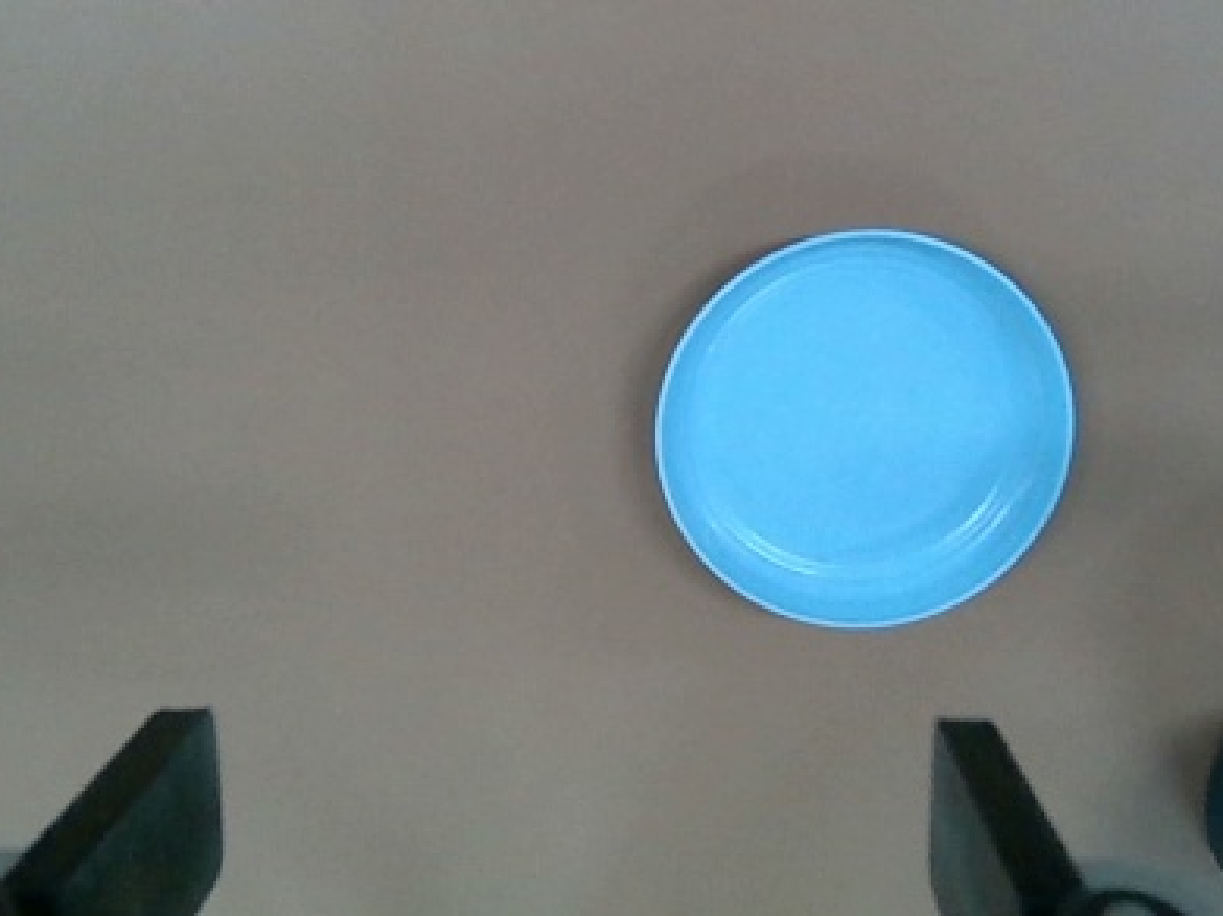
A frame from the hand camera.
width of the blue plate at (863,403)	20.0 cm
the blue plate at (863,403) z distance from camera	59.0 cm
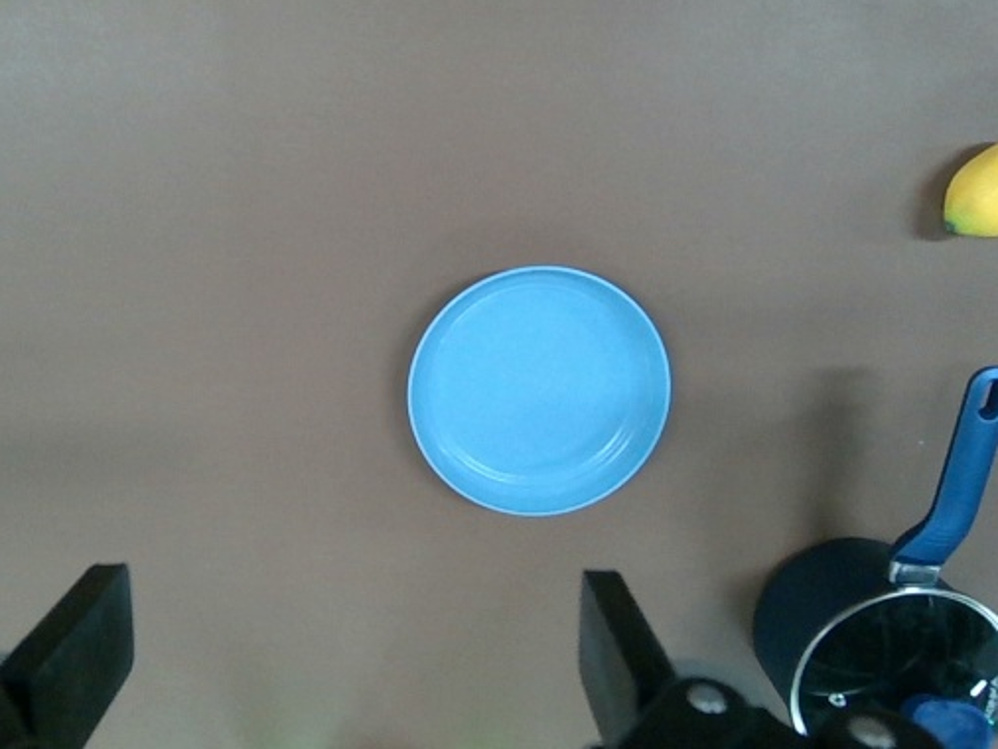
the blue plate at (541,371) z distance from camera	59.1 cm
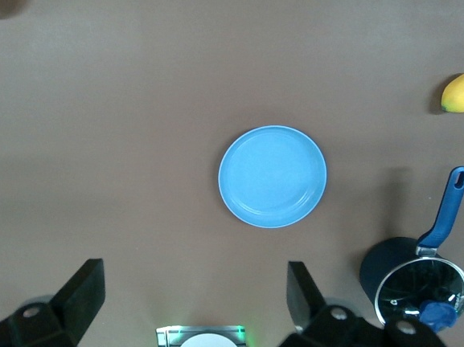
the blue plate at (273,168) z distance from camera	58.4 cm
